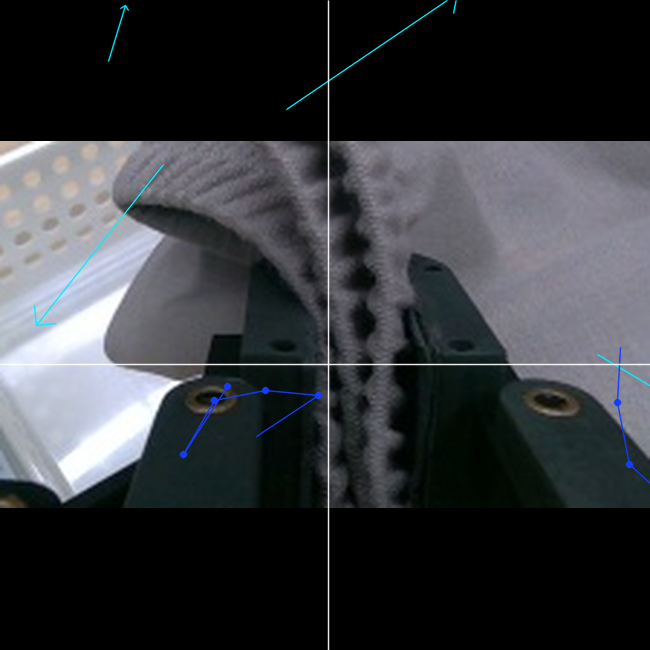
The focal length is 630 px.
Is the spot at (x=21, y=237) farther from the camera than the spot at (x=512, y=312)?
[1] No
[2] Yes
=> [2]
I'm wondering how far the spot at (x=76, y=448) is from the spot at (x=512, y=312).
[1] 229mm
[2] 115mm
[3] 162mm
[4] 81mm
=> [1]
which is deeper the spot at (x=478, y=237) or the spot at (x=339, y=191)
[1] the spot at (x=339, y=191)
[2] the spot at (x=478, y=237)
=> [2]
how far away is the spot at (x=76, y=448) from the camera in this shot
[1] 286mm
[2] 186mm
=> [1]
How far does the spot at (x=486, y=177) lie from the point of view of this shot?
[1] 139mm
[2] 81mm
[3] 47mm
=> [1]
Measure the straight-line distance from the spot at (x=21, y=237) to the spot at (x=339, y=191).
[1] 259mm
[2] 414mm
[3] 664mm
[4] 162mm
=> [1]
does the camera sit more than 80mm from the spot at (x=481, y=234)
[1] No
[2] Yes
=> [2]
